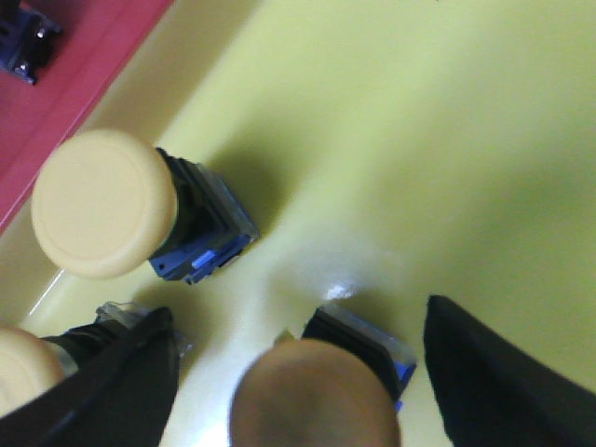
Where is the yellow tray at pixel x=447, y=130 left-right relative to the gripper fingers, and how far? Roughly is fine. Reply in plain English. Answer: The lateral shift required before the jaws line up with the yellow tray at pixel x=447, y=130 is 5 centimetres to the right.
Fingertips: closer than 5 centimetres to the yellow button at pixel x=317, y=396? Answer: yes
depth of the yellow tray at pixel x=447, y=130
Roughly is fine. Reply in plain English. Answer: The distance between the camera and the yellow tray at pixel x=447, y=130 comes out to 17 centimetres.
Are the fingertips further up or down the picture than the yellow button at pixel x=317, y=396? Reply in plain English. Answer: The fingertips are further up in the picture.
